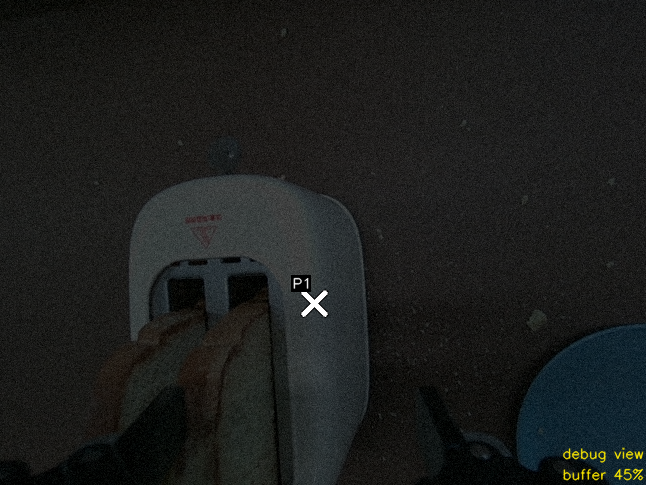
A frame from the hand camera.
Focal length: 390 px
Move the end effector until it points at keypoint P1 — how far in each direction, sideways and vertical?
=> Translate 0.3 cm to the right and 2.5 cm up.
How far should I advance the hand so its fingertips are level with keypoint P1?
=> Something like 6.2 cm.
